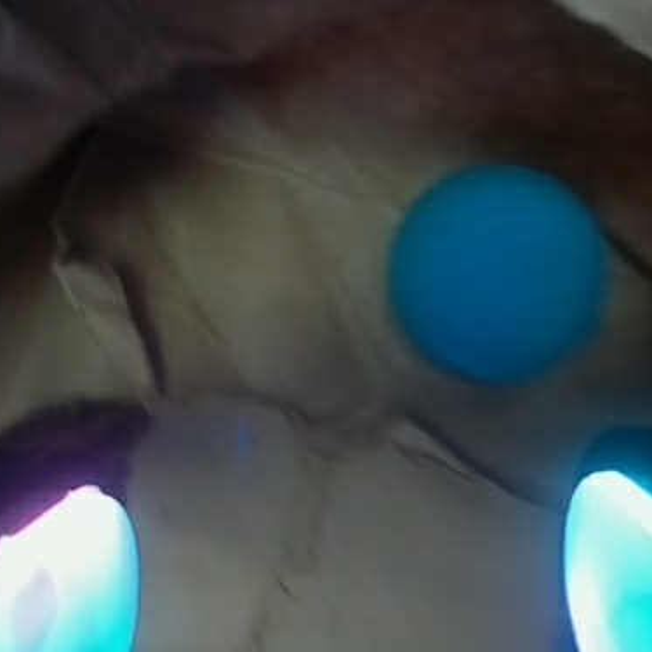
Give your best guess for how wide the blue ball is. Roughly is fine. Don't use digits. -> Forty millimetres
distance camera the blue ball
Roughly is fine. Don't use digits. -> One hundred four millimetres
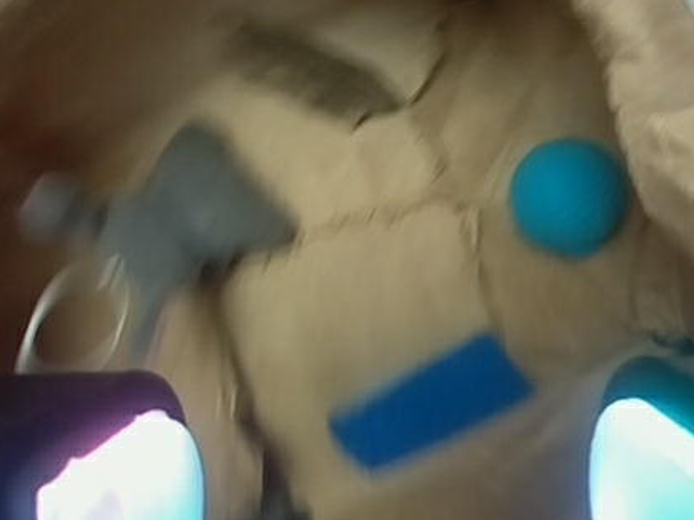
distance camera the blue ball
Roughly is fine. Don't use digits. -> One hundred ninety-four millimetres
